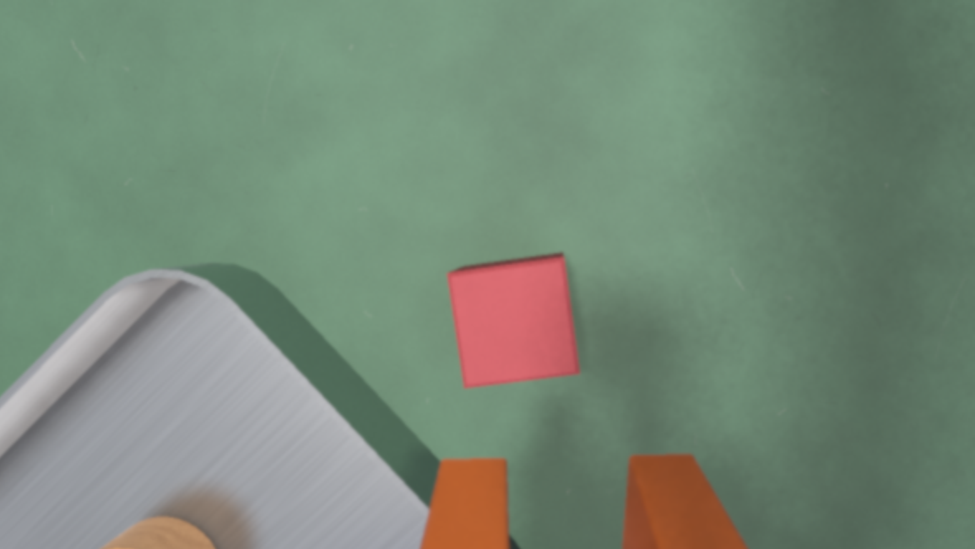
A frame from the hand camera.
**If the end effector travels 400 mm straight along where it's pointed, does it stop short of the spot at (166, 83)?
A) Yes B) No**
B) No

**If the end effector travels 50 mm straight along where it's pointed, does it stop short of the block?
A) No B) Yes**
B) Yes

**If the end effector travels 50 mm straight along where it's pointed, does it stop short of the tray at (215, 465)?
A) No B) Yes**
B) Yes

